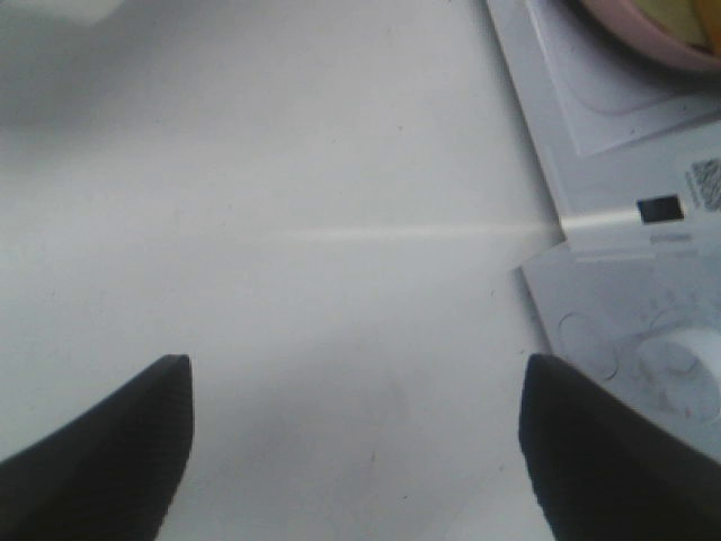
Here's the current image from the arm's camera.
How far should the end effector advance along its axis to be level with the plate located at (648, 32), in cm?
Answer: ~16.8 cm
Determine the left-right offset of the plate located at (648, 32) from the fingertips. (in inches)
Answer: Right by 5.2 in
